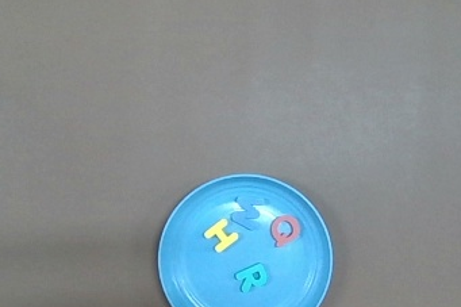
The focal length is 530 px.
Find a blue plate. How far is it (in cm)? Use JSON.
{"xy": [245, 261], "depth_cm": 61.3}
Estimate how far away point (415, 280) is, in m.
0.618
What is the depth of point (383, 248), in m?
0.615
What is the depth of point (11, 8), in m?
0.598
